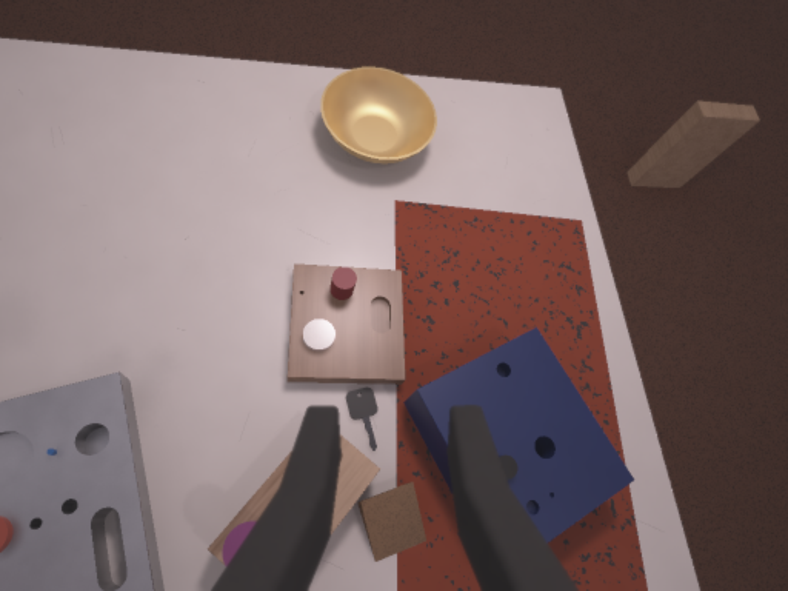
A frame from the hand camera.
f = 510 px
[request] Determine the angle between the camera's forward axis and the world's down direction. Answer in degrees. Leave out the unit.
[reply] 26
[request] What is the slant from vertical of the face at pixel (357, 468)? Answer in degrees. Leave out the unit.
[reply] 90
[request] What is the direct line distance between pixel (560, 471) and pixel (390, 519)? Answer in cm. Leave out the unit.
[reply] 15.7
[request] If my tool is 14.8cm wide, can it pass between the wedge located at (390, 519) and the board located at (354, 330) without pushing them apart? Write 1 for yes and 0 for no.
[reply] 0
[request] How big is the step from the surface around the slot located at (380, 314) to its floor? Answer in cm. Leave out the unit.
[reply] 0.8
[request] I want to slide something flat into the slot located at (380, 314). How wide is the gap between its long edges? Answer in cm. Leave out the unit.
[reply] 2.1
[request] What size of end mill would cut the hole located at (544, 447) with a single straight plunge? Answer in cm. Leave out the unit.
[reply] 2.0
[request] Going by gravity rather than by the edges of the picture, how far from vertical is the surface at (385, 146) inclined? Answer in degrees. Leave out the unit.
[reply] 88
